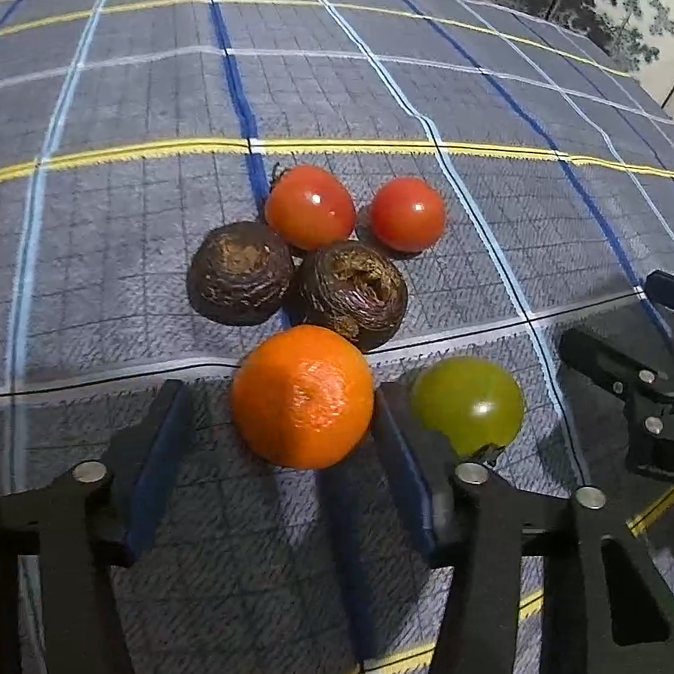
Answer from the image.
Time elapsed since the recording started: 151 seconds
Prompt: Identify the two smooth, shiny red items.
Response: tomatoes

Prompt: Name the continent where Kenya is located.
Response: Africa

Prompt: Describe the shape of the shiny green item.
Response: round

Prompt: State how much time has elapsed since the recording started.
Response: 151 seconds have elapsed since the recording started.

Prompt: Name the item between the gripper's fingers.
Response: an orange mandarin

